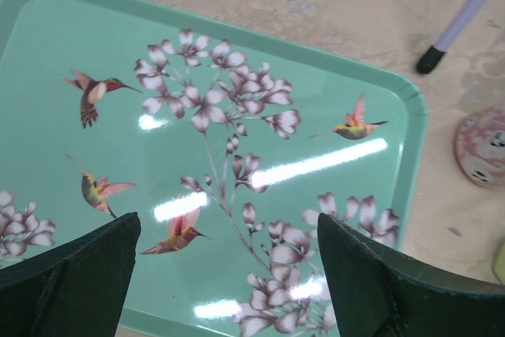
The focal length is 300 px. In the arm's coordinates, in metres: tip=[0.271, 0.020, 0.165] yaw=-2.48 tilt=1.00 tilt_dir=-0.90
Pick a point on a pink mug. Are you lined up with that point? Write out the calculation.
Pink mug: pixel (496, 131)
Going straight down, the gripper lands at: (234, 219)
Offset right in the picture: about 0.230 m
Offset up in the picture: about 0.078 m
Picture right, in the arm's axes = (cos(yaw), sin(yaw)) = (cos(-2.48), sin(-2.48)) = (-0.789, -0.614)
Picture up, in the arm's axes = (-sin(yaw), cos(yaw)) = (0.614, -0.789)
Move = offset right * picture right + offset up * picture up = 0.230 * (-0.789, -0.614) + 0.078 * (0.614, -0.789) = (-0.134, -0.203) m
New position = tip + move = (0.271, 0.020) + (-0.134, -0.203) = (0.137, -0.183) m
Distance to move = sqrt((-0.134)^2 + (-0.203)^2) = 0.243 m
Lined up (within 0.02 m)? 0.243 >= 0.02, so no
